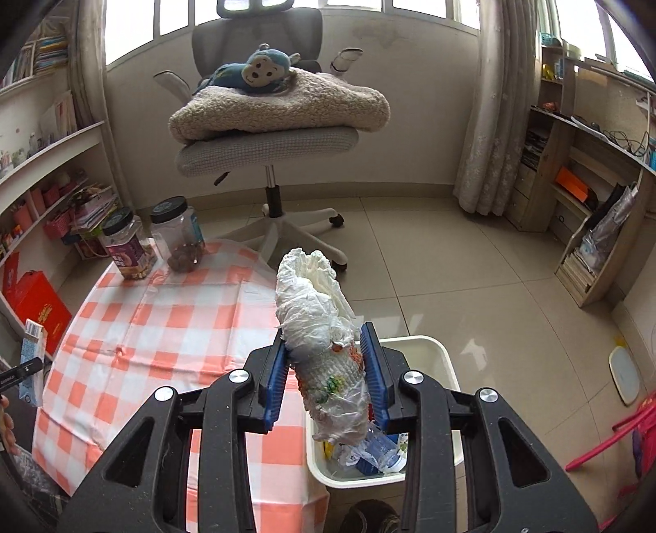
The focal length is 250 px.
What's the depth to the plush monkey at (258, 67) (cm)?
44.0

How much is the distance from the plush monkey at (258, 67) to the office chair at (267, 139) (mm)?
197

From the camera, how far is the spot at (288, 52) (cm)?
69.7

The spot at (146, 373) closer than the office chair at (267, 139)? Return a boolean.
True

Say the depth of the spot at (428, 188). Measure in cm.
135.6

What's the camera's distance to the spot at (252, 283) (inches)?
19.4

